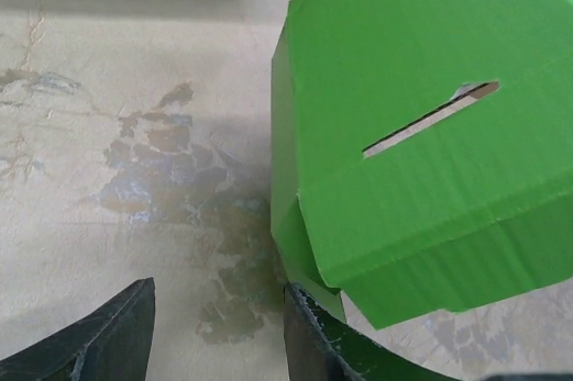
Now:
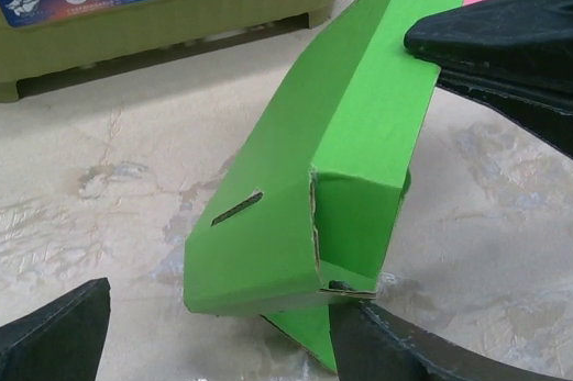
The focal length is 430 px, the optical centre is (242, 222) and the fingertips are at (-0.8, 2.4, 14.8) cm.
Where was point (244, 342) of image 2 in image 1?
[198, 273]
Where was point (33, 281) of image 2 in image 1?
out of view
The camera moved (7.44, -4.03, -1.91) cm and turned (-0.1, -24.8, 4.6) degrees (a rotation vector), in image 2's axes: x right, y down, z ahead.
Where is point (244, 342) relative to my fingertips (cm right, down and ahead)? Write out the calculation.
In image 1: (198, 273)
Lens distortion: small
With the camera's turn undone = (198, 273) rotated by (0.1, 24.8, -4.6) degrees = (394, 271)
Disparity in x = 394 - 244 = 150 px
Pixels from centre = 394 - 242 = 152 px
Depth = (focal length · move right - pixels from centre · move ahead) / disparity = (430 · 7.44 - 152 · (-1.91)) / 150 = (3199.2 - (-290.32)) / 150 = 3489.52 / 150 = 23.3 cm
Right of the camera = (x - centre x) · depth / focal length = (244 - 242) · 23.3 / 430 = 0.1 cm
Down from the camera = (y - centre y) · depth / focal length = (342 - 222) · 23.3 / 430 = 6.5 cm
Offset = (right, down, depth) - fingertips = (0.1, 6.5, 23.3) - (-0.8, 2.4, 14.8) = (0.9, 4.1, 8.5) cm
Would the fingertips close on that exact spot? no
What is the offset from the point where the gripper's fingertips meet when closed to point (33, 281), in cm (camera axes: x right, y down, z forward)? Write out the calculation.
In image 1: out of view, so can't triangulate
Estimated depth ≈ 24.1 cm
Right of the camera = (x - centre x) · depth / focal length = (33 - 242) · 24.1 / 430 = -11.7 cm
Down from the camera = (y - centre y) · depth / focal length = (281 - 222) · 24.1 / 430 = 3.3 cm
Offset = (right, down, depth) - fingertips = (-11.7, 3.3, 24.1) - (-0.8, 2.4, 14.8) = (-10.9, 0.9, 9.3) cm
Would the fingertips close on that exact spot? no
